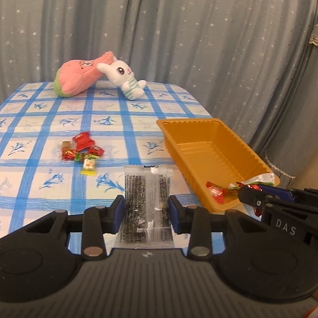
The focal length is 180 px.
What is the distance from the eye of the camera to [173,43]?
774 millimetres

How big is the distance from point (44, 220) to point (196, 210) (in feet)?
0.271

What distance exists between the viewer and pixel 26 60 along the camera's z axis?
1.935 feet

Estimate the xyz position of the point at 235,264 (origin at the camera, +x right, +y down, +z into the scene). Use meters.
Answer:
(0.027, 0.036, 0.051)

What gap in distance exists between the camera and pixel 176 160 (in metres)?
0.402

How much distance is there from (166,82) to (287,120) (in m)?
0.908

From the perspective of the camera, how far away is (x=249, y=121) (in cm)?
116.1

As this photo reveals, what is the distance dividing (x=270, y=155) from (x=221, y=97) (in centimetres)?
60.6

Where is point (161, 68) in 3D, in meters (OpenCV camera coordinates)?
(0.017, -0.461, 0.856)

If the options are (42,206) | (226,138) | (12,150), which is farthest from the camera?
(226,138)

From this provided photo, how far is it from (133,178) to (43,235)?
0.099m

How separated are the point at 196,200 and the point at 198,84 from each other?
78.3 cm

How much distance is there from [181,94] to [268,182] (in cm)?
57.8

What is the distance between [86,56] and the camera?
0.746 m

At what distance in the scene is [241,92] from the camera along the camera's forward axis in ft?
3.490

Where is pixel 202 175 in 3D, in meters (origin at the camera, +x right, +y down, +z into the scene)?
(0.100, 0.037, 0.413)

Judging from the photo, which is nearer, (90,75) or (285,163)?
(90,75)

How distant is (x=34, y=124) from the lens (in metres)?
0.424

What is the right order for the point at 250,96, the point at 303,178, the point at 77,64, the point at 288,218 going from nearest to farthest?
the point at 288,218
the point at 77,64
the point at 250,96
the point at 303,178

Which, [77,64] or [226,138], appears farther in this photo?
[77,64]

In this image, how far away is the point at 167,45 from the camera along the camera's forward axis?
2.548 feet

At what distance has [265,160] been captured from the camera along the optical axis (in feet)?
4.162

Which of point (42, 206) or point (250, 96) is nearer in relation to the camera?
point (42, 206)
